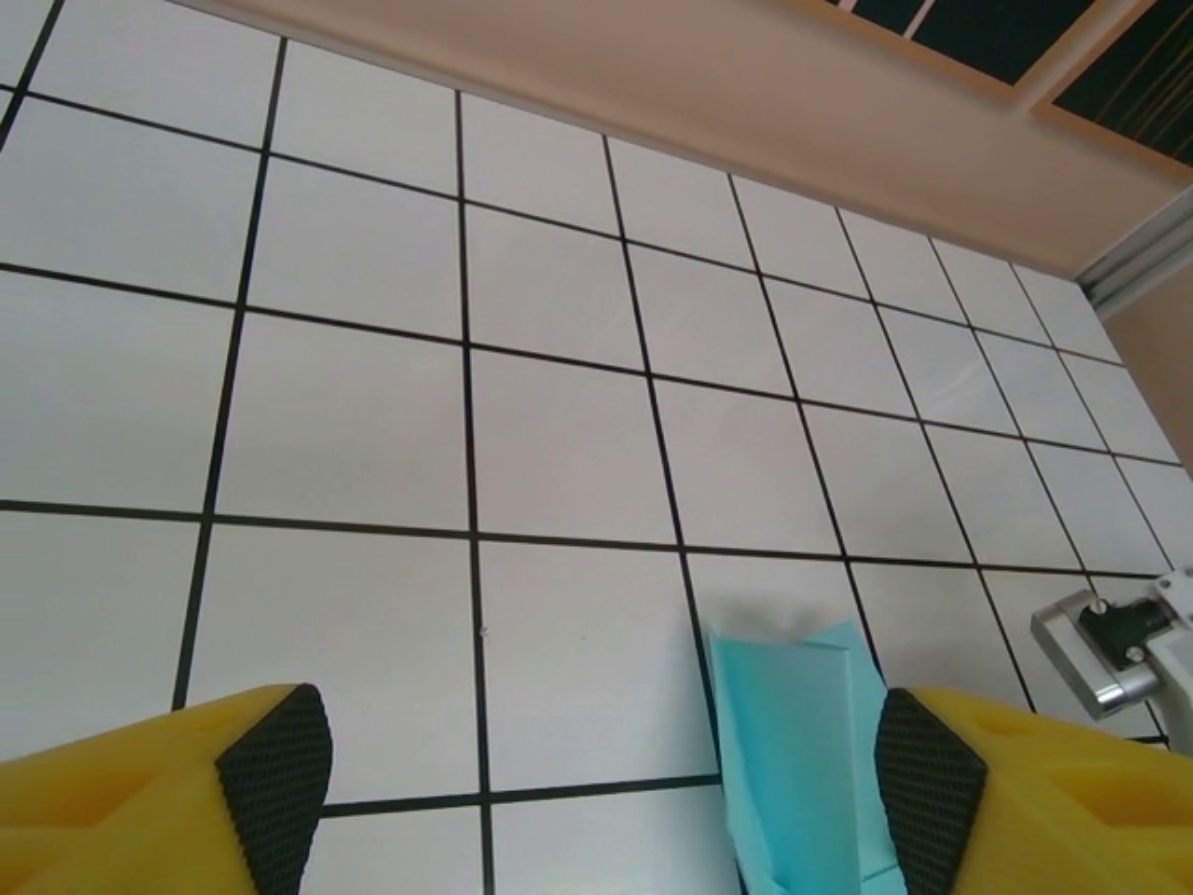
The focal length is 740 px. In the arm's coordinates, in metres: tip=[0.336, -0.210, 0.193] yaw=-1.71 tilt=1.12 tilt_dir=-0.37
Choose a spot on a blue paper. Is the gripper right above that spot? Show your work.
Blue paper: at (796, 707)
Spot straight below the gripper: (354, 858)
Gap right in the image ≈ 0.154 m
Gap up in the image ≈ 0.055 m
Image right, in the arm's axes = (cos(yaw), sin(yaw)) = (cos(-1.71), sin(-1.71)) = (-0.139, -0.990)
Image up, in the arm's axes = (-sin(yaw), cos(yaw)) = (0.990, -0.139)
Move = gap right × image right + gap up × image up = 0.154 × (-0.139, -0.990) + 0.055 × (0.990, -0.139) = (0.033, -0.160) m
Target = tip + move = (0.336, -0.210) + (0.033, -0.160) = (0.369, -0.370) m
Distance to move = √(0.033² + (-0.160)²) = 0.163 m
Lined up (within 0.02 m)? 0.163 ≥ 0.02, so no
